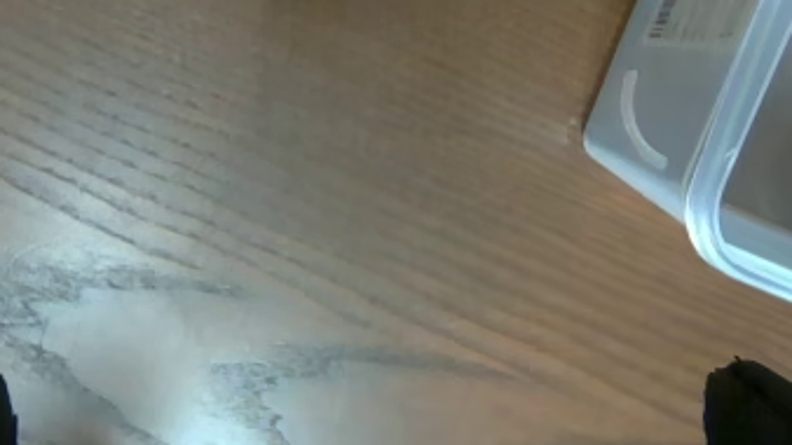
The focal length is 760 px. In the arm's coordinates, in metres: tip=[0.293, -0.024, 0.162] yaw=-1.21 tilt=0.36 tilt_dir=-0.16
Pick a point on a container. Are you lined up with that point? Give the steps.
Container: at (715, 94)
Going straight down, the gripper lands at: (290, 156)
Offset right in the image ~ 0.099 m
Offset up in the image ~ 0.030 m
Image right, in the arm's axes = (cos(yaw), sin(yaw)) = (cos(-1.21), sin(-1.21)) = (0.353, -0.936)
Image up, in the arm's axes = (-sin(yaw), cos(yaw)) = (0.936, 0.353)
Move = offset right * image right + offset up * image up = 0.099 * (0.353, -0.936) + 0.030 * (0.936, 0.353) = (0.063, -0.082) m
Target = tip + move = (0.293, -0.024) + (0.063, -0.082) = (0.356, -0.106) m
Length of the move = sqrt(0.063**2 + (-0.082)**2) = 0.103 m
Lined up (within 0.02 m)? 0.103 >= 0.02, so no
